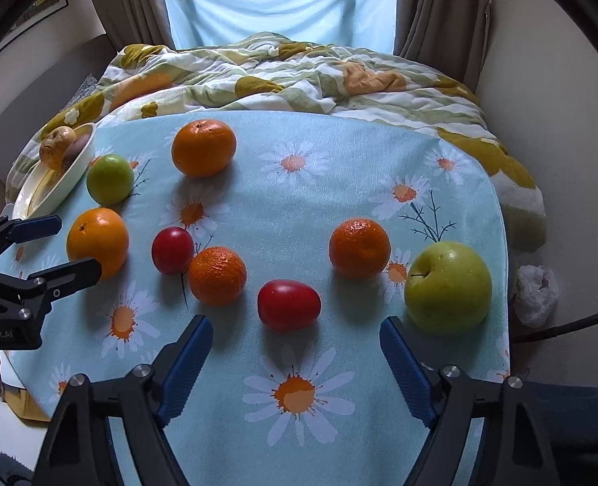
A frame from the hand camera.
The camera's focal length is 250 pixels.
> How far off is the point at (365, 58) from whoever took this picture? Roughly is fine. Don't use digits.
seventy-seven centimetres
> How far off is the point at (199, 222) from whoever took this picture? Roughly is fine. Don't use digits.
nineteen centimetres
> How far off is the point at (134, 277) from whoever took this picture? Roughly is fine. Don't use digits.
sixteen centimetres
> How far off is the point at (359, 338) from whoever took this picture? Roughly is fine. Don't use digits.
fourteen centimetres
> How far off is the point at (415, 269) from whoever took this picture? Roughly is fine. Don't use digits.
thirteen centimetres
